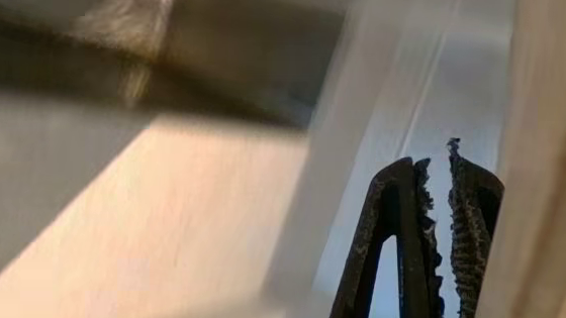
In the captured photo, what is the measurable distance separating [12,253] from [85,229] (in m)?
0.048

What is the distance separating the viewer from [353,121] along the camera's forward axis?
2.150 ft

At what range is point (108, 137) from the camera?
0.415 m

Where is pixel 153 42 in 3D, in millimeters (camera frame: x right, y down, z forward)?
(-122, -109, 657)

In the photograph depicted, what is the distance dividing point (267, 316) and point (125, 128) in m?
0.239

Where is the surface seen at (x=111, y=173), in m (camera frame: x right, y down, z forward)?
(-0.105, 0.010, 0.426)

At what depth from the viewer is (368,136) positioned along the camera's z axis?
0.679 metres

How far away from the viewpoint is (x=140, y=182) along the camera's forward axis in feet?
1.477

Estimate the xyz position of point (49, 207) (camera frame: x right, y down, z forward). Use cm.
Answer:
(-13.3, 2.9, 39.6)

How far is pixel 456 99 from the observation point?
63.9cm

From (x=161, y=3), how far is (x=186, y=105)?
200mm

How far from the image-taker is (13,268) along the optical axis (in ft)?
1.283

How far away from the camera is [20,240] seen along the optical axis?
38.9 cm

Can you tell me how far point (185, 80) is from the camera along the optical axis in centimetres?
61.0

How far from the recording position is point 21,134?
0.367m

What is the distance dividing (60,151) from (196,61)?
0.280 m

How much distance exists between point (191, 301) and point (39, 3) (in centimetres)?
26.8

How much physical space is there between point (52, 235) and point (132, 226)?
0.063 meters
